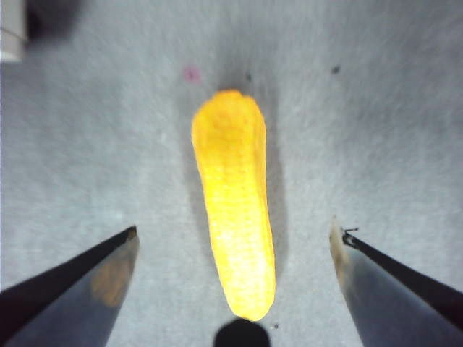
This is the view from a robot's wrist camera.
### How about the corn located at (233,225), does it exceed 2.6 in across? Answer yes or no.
No

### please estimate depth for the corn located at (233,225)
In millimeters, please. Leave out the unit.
174

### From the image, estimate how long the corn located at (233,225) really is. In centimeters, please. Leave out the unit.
12.8

